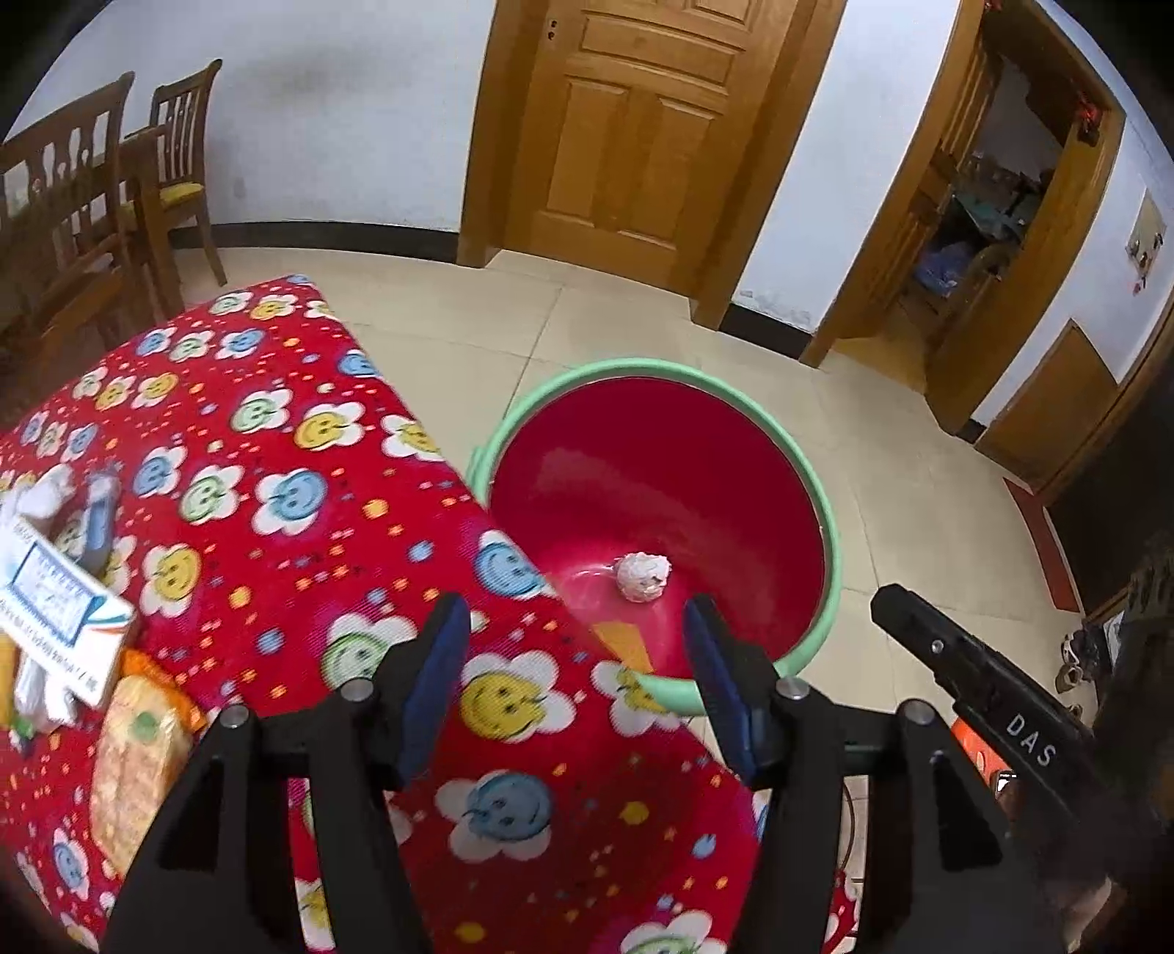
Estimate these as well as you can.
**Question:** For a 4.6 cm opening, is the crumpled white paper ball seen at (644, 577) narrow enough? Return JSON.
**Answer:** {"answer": false}

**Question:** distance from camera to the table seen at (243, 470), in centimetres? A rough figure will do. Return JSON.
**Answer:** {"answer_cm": 18}

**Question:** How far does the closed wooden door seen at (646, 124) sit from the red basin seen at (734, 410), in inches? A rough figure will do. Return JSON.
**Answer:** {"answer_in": 56}

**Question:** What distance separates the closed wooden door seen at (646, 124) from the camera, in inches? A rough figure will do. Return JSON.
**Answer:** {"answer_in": 46}

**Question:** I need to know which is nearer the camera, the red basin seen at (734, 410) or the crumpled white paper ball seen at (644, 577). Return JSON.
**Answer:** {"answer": "red basin"}

